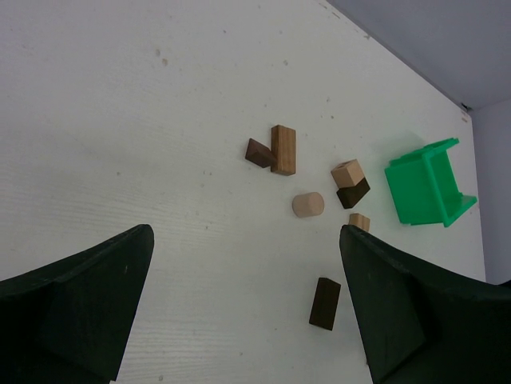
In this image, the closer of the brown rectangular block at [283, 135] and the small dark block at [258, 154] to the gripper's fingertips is the small dark block.
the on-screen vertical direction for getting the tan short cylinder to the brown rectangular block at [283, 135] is up
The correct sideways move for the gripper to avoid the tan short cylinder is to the left.
